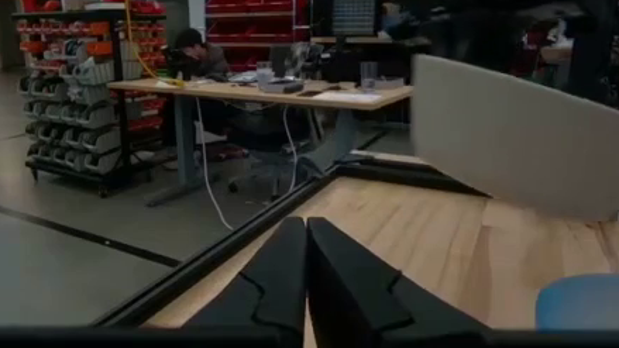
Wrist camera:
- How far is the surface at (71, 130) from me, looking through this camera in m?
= 3.18
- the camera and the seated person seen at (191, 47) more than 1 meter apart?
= yes
